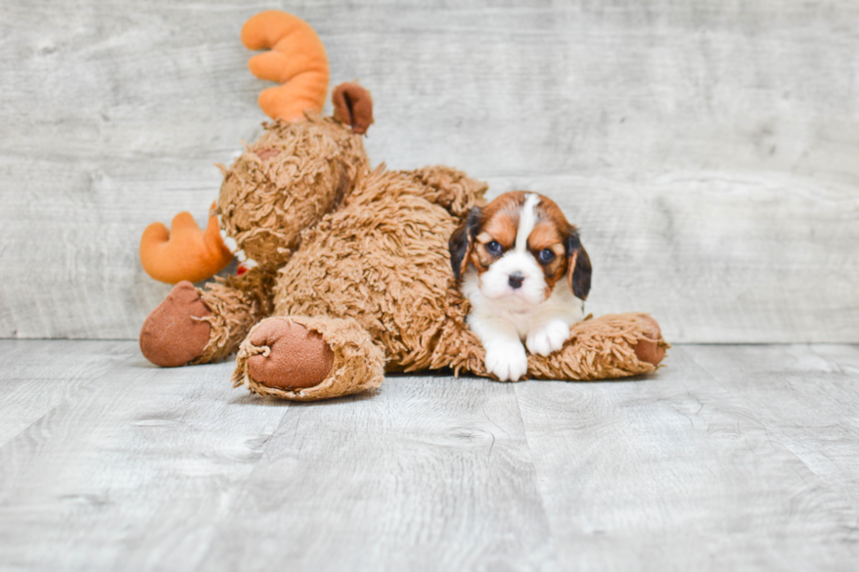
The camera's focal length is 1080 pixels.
What is the distance between the camera and the stuffed moose toy at (336, 257) (cm)? A rough figure will do.
Answer: 90
camera to the white and brown puppy at (519, 279) distance pls
Answer in cm. A rough figure will do.
Answer: 84
Estimate the distance between the camera and the surface at (306, 352). Answer in cm. A rough figure will do.
Answer: 79
